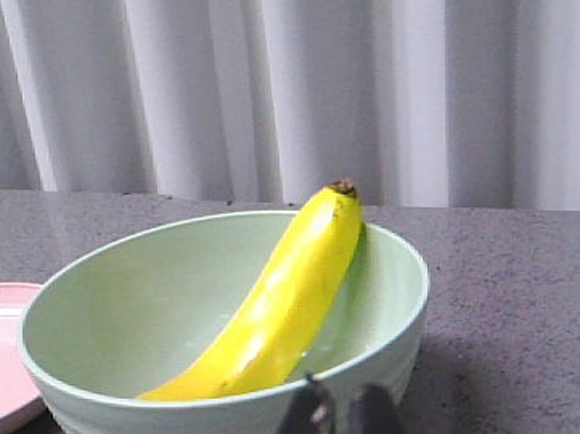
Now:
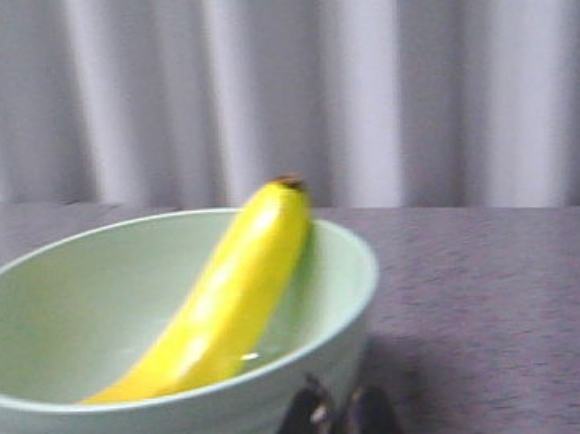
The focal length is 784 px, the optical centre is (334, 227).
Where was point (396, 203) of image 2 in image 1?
[445, 202]
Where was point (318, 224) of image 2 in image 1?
[372, 228]
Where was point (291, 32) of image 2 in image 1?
[346, 32]
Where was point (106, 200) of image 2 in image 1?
[161, 191]
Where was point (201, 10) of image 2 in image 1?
[258, 8]
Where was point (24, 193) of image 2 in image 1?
[82, 183]
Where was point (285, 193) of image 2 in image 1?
[339, 198]
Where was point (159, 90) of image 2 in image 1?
[214, 86]
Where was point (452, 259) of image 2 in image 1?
[501, 262]
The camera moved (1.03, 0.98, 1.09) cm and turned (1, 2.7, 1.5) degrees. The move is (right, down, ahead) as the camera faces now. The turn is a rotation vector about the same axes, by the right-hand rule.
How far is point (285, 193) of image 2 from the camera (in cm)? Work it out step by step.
In image 1: (339, 198)
Lens distortion: small
Corrected for the turn = (339, 198) rotated by (-1, -2.7, -1.5) degrees = (301, 212)
Disparity in y = 212 - 193 = 19 px
Pixels from centre = 212 - 227 = -15 px
Depth = (focal length * move down - pixels from centre * move ahead) / disparity = (784 * 0.98 - (-15) * 1.09) / 19 = (768.32 - (-16.35)) / 19 = 784.67 / 19 = 41.3 cm
